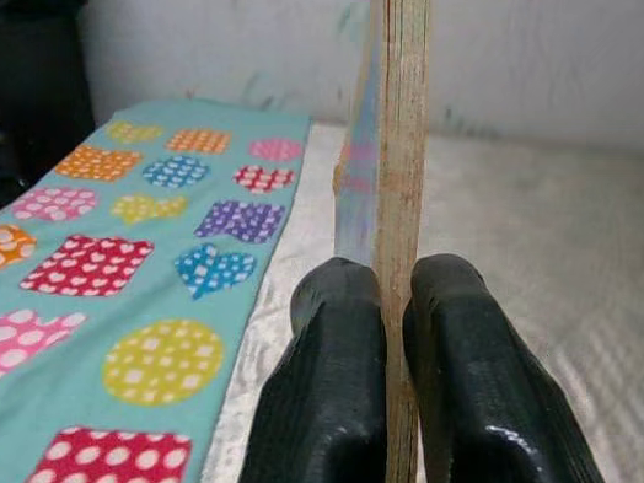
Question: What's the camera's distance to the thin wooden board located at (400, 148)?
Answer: 3.6 inches or so.

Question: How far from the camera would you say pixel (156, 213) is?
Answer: That's 34.1 inches.

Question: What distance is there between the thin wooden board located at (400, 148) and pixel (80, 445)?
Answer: Approximately 19.9 inches.

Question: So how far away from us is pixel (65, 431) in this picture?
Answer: Close to 19.4 inches.

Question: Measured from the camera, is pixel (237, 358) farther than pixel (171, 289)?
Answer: no

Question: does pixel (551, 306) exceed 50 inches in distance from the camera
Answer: no

